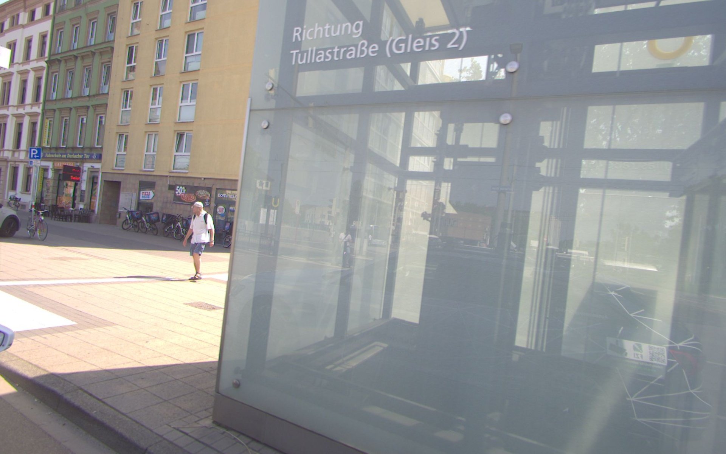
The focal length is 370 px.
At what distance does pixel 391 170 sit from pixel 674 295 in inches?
54.9

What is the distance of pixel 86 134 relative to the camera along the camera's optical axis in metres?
25.6

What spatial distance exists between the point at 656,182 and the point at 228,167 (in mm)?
19307

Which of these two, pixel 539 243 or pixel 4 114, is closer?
pixel 539 243

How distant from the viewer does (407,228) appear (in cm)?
205

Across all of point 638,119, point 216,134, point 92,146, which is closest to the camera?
point 638,119

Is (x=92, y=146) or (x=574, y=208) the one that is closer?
(x=574, y=208)

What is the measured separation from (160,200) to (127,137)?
5054 millimetres

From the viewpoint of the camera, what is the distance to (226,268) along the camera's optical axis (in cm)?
1117

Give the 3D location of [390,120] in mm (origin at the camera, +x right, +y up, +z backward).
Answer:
(144, 634, -2112)

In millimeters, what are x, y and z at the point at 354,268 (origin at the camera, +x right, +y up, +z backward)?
(-60, -169, -2130)

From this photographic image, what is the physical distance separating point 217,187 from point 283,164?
18409 millimetres

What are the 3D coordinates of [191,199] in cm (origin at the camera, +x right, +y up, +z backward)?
(-930, 197, -2009)

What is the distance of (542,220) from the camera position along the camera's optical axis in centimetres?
178

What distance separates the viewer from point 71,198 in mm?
26727

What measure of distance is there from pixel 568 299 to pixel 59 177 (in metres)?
35.0

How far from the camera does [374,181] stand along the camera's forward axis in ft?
6.98

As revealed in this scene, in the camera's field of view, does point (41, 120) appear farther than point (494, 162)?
Yes

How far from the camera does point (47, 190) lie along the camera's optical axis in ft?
90.7

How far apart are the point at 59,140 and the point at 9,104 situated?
917cm

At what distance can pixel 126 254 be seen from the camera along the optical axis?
12.1 m

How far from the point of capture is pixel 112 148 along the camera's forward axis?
2378 cm

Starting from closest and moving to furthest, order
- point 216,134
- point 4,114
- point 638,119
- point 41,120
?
point 638,119
point 216,134
point 41,120
point 4,114
